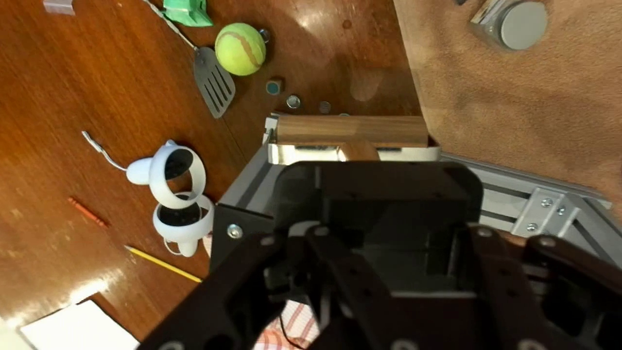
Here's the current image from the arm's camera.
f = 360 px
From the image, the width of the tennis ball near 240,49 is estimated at 6 centimetres.
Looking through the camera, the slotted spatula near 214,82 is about 50 centimetres away.
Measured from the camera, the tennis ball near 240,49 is 43 centimetres away.
